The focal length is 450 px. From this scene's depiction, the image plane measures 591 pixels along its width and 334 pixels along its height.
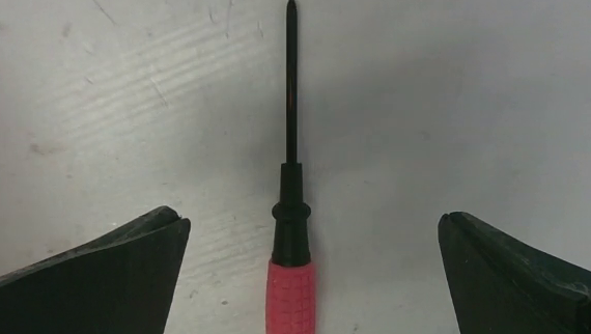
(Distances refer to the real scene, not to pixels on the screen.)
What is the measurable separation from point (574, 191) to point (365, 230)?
99mm

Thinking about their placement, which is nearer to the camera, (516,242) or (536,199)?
(516,242)

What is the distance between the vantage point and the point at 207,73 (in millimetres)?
182

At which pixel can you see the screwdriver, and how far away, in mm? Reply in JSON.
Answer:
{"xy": [291, 310], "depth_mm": 193}

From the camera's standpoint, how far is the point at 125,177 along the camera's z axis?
0.193m

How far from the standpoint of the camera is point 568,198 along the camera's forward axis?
0.201 m

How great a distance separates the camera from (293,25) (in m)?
0.176

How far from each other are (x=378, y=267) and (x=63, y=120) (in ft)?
0.488

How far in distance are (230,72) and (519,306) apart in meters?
0.135

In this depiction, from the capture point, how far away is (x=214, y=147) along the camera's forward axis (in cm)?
19.0

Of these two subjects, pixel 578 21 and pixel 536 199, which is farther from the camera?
pixel 536 199

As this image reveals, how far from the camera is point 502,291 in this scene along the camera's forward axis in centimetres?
9.5

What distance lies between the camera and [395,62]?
182 millimetres

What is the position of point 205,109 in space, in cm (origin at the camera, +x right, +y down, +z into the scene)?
(-3.6, -2.4, 18.6)

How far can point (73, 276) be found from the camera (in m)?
0.086

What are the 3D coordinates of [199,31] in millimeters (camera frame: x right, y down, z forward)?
(-37, -53, 178)

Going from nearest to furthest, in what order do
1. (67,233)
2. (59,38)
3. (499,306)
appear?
(499,306) < (59,38) < (67,233)

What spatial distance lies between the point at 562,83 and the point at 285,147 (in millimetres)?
122
